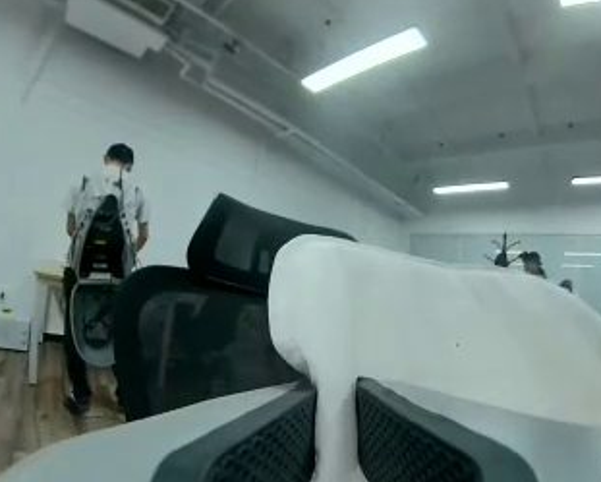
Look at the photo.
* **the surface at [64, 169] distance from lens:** 2270 mm
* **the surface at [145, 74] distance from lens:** 2671 mm
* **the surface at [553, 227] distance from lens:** 3834 mm
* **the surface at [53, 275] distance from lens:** 1579 mm
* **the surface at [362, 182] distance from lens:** 4579 mm
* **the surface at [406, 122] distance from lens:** 4143 mm
